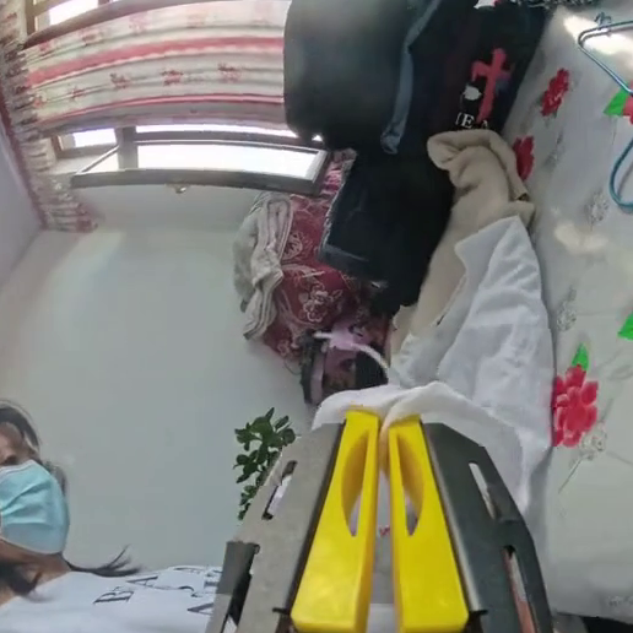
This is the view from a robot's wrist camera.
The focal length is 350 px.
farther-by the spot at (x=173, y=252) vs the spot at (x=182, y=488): 0.70 m
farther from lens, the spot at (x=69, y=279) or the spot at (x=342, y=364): The spot at (x=69, y=279)
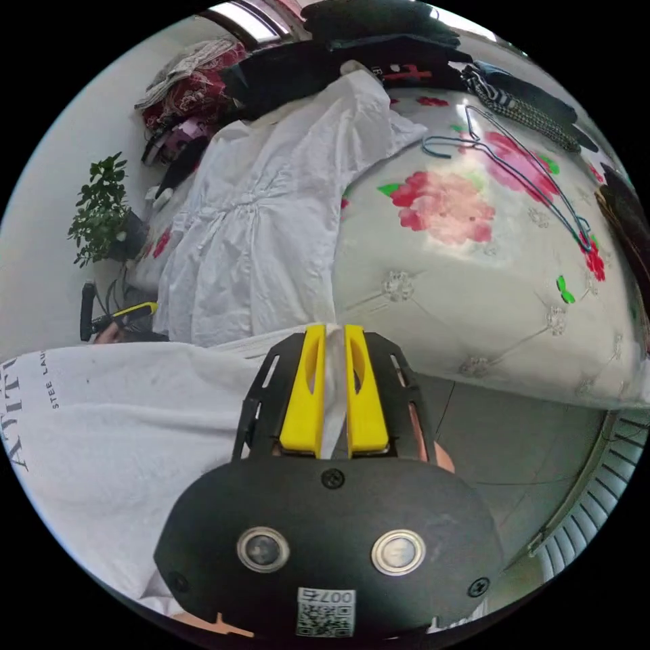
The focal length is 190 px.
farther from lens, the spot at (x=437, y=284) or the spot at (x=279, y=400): The spot at (x=437, y=284)
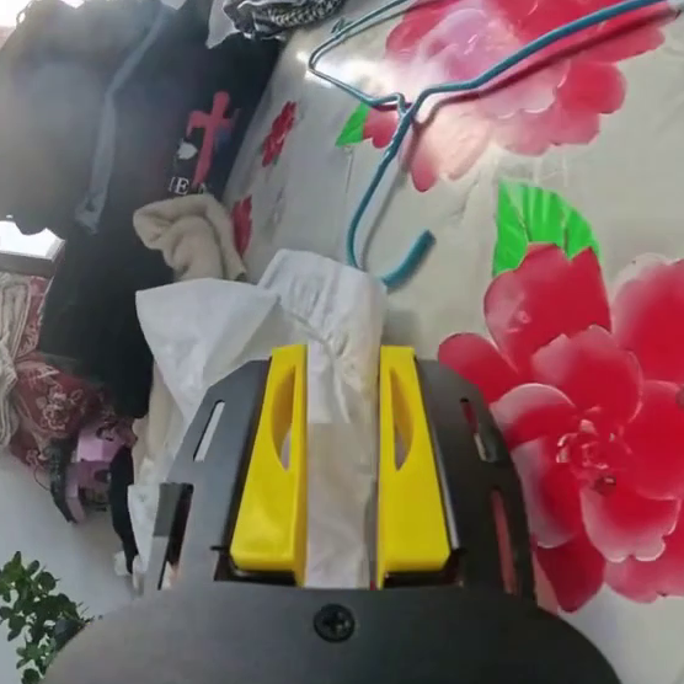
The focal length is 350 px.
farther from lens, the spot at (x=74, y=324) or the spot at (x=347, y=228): The spot at (x=74, y=324)
